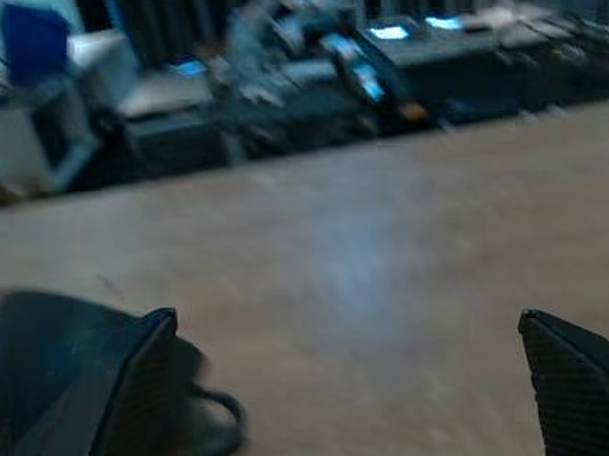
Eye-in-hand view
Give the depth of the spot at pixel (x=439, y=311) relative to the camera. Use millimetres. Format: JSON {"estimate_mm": 295}
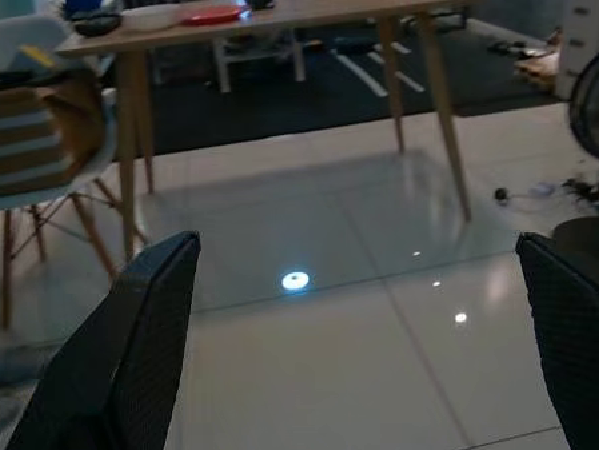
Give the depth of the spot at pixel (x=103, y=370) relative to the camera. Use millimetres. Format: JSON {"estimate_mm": 72}
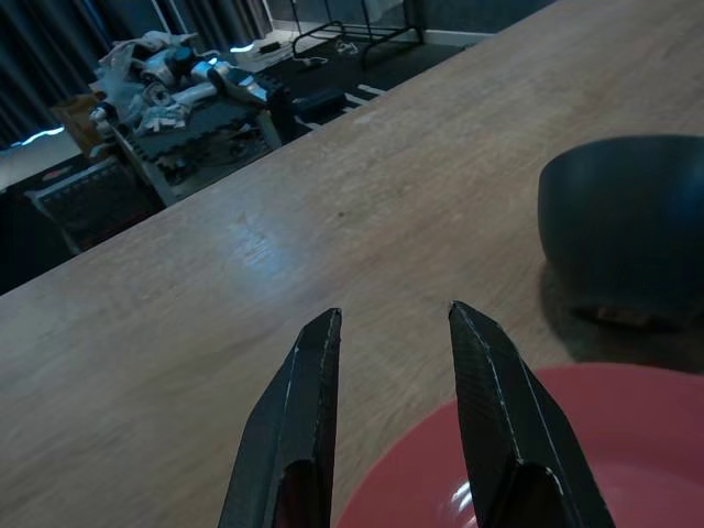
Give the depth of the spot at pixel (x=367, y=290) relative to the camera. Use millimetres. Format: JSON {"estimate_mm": 275}
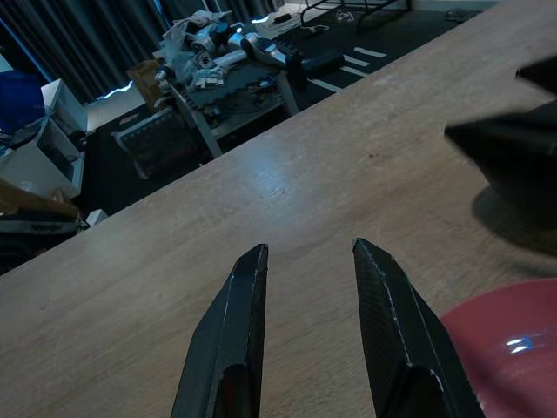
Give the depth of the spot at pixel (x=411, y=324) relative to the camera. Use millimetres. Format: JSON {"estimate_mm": 72}
